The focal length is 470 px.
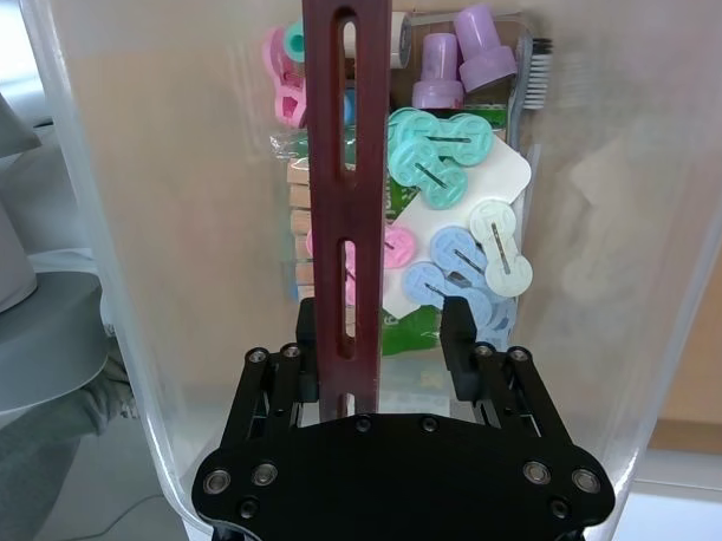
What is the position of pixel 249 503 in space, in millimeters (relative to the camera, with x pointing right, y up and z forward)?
(-26, -54, 106)

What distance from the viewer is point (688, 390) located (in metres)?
0.315

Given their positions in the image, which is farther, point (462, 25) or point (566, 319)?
point (566, 319)

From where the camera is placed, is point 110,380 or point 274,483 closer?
point 274,483

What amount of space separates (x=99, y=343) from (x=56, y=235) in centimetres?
16.5

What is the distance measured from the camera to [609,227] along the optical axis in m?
0.278

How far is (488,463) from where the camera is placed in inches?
4.41

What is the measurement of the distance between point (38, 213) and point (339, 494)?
531 mm

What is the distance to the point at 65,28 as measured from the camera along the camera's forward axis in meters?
0.129

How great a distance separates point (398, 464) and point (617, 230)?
231 mm

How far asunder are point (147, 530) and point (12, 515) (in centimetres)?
66.8

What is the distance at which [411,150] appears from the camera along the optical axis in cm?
21.3

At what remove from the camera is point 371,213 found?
122 millimetres

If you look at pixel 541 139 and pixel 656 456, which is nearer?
pixel 541 139

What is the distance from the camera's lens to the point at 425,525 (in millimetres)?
99

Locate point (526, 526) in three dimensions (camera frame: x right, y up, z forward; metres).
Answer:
(0.035, -0.054, 0.098)

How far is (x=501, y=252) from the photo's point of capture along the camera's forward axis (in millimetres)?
245

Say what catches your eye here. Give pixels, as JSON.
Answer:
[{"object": "handle", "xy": [345, 161]}]
